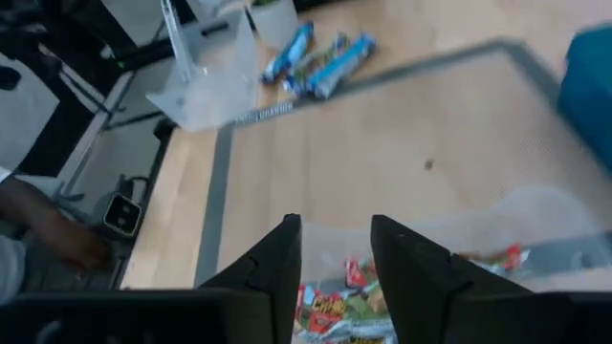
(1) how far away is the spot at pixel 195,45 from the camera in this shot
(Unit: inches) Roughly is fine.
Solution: Approx. 22 inches
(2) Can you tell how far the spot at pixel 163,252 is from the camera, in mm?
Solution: Approx. 373 millimeters
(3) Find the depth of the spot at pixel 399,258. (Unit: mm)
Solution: Approx. 79 millimeters
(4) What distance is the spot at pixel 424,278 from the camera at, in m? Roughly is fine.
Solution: Approx. 0.07 meters
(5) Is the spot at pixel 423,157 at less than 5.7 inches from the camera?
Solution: No
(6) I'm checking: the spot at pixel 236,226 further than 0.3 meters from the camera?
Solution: Yes
